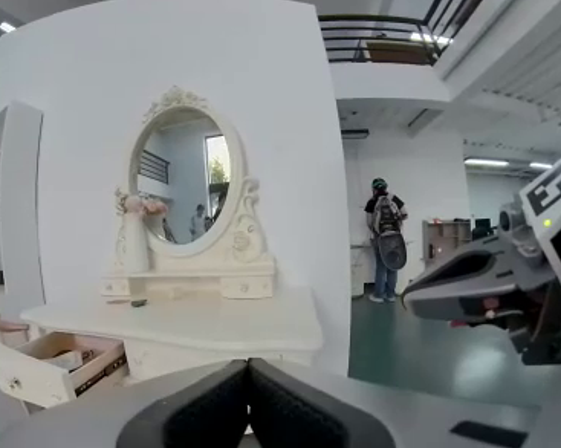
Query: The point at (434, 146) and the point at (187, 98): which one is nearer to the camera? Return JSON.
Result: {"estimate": "point at (187, 98)"}
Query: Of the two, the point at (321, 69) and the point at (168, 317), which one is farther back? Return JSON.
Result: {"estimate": "point at (321, 69)"}
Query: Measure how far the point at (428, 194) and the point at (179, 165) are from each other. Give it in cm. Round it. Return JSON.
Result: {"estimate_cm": 432}
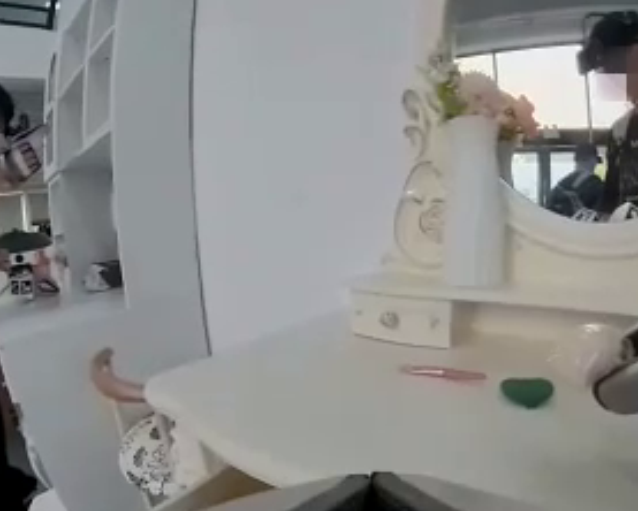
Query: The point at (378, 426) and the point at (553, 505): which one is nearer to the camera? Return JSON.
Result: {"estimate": "point at (553, 505)"}
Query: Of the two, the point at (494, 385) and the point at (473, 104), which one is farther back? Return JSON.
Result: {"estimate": "point at (473, 104)"}
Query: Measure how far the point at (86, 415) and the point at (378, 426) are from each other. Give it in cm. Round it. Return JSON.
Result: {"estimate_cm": 90}
